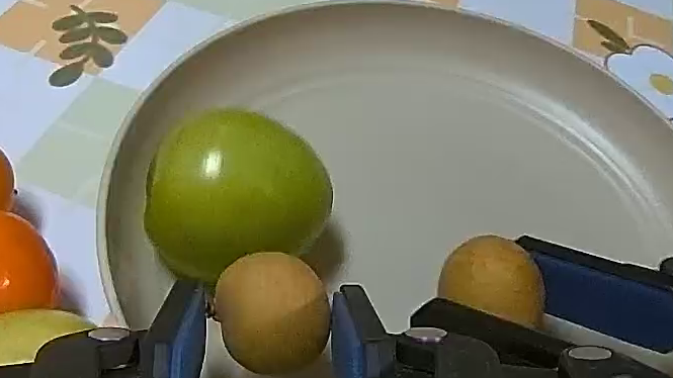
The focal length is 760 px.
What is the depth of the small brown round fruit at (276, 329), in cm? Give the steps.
Physical size ≈ 2.6 cm
Opposite edges: (258, 254), (288, 374)
Size in pixels = √((288 − 258)² + (374 − 254)²) = 124 px
Distance = focal length × physical size / size in pixels = 760 × 2.6 / 124 = 15.9 cm
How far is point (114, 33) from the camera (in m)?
0.291
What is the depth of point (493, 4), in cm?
33.6
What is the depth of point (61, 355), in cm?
9.8
